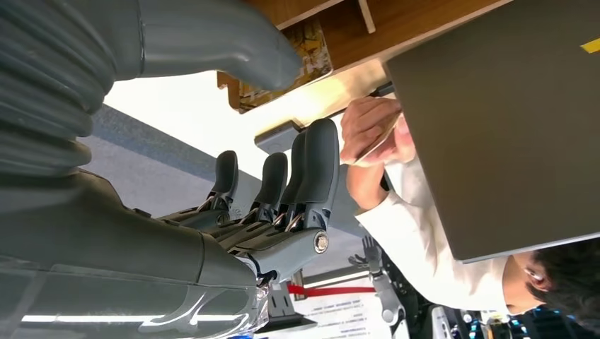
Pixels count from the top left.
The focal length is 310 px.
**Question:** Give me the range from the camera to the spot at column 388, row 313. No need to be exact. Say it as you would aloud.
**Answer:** Sixty-five inches

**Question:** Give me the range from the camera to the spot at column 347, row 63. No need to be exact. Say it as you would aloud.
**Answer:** Seven inches

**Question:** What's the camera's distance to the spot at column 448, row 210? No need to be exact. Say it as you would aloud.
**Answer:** Nine inches

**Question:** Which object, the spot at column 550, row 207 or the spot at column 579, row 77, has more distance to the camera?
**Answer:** The spot at column 579, row 77

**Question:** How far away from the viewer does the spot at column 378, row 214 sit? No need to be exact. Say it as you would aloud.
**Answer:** Twenty-six inches

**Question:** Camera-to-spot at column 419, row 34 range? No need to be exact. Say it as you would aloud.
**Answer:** Six inches

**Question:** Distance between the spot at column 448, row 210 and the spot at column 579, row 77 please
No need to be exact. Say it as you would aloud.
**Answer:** Six inches

